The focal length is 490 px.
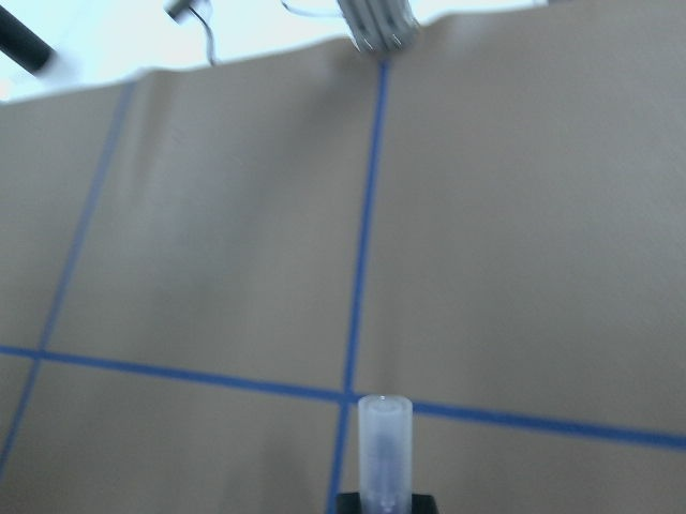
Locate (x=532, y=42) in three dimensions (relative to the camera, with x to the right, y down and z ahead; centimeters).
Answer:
(19.8, -22.3, 51.7)

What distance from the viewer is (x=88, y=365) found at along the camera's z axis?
1.891 ft

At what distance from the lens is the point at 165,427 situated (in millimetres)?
501

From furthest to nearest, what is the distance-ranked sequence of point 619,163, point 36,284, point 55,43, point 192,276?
point 55,43, point 36,284, point 192,276, point 619,163

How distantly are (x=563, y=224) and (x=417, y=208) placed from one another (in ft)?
0.44

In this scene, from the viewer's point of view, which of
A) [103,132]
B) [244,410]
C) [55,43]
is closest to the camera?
[244,410]

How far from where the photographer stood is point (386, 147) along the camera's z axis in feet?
1.76

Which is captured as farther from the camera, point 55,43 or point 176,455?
point 55,43

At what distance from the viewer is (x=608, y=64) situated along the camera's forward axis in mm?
474

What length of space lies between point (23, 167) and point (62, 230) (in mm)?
203

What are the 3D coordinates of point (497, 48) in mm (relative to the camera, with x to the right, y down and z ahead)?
(166, -222, 530)

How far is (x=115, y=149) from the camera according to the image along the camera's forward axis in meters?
0.73

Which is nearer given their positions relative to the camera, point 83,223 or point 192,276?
point 192,276

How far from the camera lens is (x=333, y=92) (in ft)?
1.97

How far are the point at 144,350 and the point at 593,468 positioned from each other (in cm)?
45.2

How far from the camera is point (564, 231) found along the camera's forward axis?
42.6 centimetres

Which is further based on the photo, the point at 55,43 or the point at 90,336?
the point at 55,43

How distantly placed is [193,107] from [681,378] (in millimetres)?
643

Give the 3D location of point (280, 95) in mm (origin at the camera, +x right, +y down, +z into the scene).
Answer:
(-81, -206, 638)

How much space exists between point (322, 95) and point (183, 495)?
1.515ft

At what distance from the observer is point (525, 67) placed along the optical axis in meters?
0.51

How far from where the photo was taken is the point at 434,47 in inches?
21.82

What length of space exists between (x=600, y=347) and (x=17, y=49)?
3.703 feet
